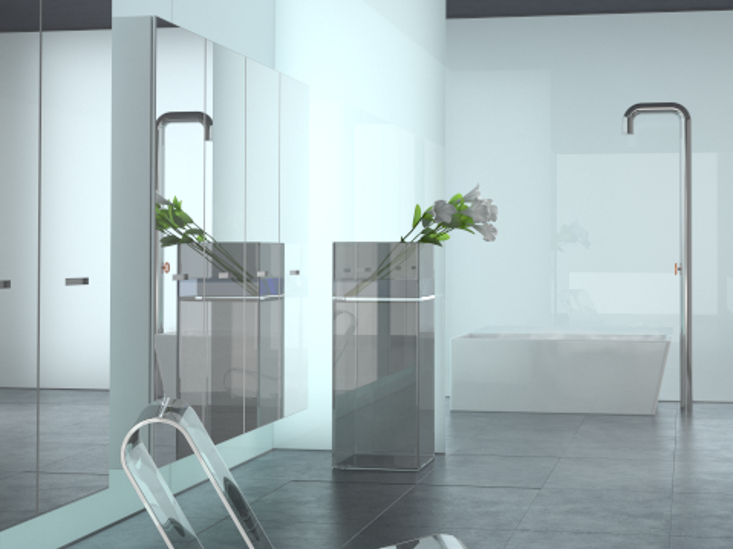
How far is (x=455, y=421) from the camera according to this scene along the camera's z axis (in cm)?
1153

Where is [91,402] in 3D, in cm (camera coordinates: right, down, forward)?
(-119, 55, 597)

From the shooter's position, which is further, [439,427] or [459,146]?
[459,146]

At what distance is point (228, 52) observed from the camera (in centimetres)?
768

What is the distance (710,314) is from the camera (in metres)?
12.9

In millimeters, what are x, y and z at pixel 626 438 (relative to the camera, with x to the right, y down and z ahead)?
(2004, 1260, 10406)

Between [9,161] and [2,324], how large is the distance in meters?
0.62

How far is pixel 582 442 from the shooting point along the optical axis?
1016cm

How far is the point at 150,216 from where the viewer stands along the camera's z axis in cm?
667

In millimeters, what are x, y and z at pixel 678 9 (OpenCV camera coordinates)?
(3018, -2560, 12907)

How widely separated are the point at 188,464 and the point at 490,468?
6.59ft

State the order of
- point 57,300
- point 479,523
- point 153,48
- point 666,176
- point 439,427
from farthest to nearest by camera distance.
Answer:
1. point 666,176
2. point 439,427
3. point 479,523
4. point 153,48
5. point 57,300

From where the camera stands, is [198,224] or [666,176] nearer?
[198,224]

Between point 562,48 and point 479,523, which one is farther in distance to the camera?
point 562,48

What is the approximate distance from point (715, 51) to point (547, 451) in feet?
16.7

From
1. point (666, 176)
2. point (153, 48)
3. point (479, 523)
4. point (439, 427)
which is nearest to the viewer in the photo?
point (153, 48)

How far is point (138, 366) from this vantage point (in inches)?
263

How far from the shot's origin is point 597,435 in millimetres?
10593

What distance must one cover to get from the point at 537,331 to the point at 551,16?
3.23 metres

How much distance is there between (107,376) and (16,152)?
1.28m

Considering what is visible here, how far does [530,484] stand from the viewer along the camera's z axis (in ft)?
27.4

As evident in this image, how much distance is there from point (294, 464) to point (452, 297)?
459 centimetres

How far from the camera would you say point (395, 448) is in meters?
8.88
